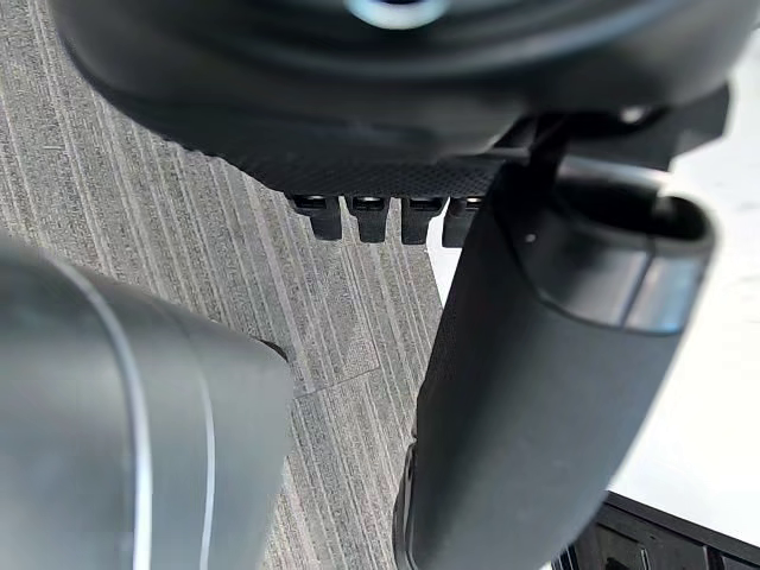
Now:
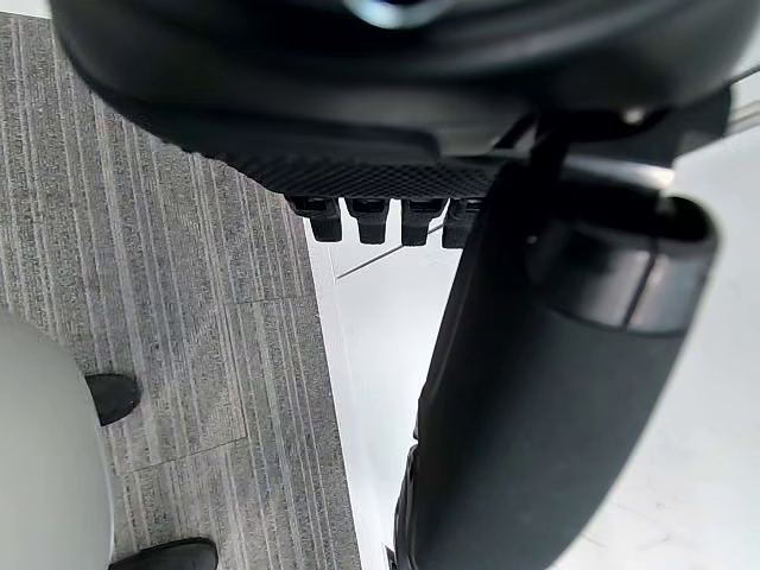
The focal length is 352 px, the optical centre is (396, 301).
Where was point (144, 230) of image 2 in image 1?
hidden
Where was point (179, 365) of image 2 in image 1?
[317, 303]
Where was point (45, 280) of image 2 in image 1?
[198, 233]
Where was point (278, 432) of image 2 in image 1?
[405, 362]
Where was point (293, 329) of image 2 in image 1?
[407, 266]
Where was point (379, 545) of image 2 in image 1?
hidden
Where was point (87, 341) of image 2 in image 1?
[241, 285]
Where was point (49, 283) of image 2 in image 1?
[202, 235]
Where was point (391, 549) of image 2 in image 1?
hidden
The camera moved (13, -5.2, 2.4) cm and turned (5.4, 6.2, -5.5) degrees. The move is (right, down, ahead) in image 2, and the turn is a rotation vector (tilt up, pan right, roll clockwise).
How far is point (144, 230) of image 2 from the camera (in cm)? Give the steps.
Match in image 1: hidden, so can't triangulate
Estimated depth ≈ 51.2 cm
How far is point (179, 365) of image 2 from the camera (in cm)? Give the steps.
Match in image 1: (317, 303)
Lens distortion: small
Corrected for the turn = (317, 303) rotated by (-5.4, -6.2, 5.5) degrees = (274, 327)
Shift in x = 274 - 179 = 95 px
Pixels from centre = 274 - 396 = -122 px
Depth = (focal length * move right - pixels from centre * move ahead) / shift = (352 * 13 - (-122) * 2.4) / 95 = (4576 - (-292.8)) / 95 = 4868.8 / 95 = 51.3 cm
